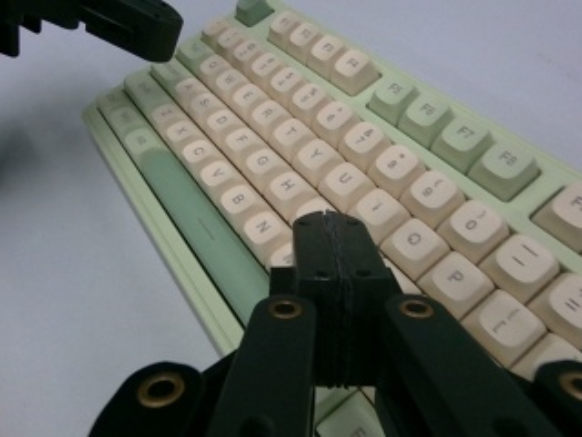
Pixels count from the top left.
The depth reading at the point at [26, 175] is 242 mm.
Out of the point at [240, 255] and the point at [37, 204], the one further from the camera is the point at [37, 204].
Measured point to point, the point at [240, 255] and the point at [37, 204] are 149 mm apart.
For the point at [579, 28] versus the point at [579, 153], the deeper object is the point at [579, 28].
